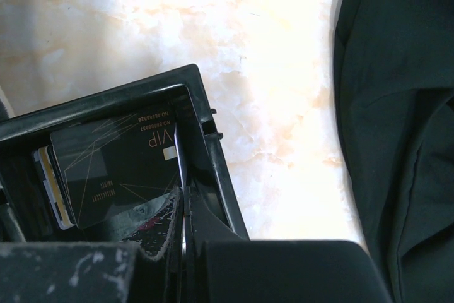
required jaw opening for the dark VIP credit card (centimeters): 7
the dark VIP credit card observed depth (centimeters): 16
